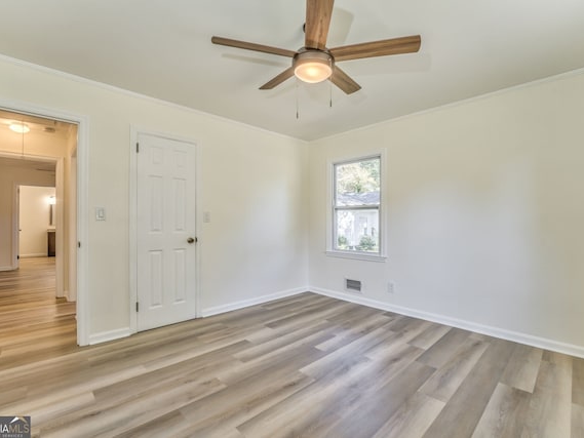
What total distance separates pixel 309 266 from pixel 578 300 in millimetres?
3196

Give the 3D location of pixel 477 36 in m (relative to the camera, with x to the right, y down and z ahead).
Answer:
(1.33, -1.31, 2.07)

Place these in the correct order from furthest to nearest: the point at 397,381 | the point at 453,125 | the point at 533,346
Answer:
the point at 453,125 > the point at 533,346 > the point at 397,381

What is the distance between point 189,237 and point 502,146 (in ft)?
11.5

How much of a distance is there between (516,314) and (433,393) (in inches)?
59.4

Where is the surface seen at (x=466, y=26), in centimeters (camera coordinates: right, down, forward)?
(119, -131, 196)

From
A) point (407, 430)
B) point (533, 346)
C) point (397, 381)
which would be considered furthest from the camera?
point (533, 346)

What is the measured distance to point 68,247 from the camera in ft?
14.2

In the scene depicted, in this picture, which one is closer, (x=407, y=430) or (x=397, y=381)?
(x=407, y=430)

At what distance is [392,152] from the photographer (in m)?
3.75

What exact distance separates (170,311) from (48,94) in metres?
2.40

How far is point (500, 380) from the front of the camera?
2.15 metres

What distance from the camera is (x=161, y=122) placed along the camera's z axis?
3242 mm

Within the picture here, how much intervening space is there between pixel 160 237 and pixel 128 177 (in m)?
0.71

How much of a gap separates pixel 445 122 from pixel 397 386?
2.79 meters

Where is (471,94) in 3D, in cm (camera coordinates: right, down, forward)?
(187, -129, 300)

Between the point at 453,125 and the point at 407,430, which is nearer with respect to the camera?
the point at 407,430

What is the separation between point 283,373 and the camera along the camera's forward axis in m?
2.23

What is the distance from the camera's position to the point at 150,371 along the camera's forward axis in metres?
2.26

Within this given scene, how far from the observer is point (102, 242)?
286 cm

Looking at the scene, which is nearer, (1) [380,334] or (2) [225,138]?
(1) [380,334]

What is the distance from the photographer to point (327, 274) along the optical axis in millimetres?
4548

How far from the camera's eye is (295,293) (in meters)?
4.57
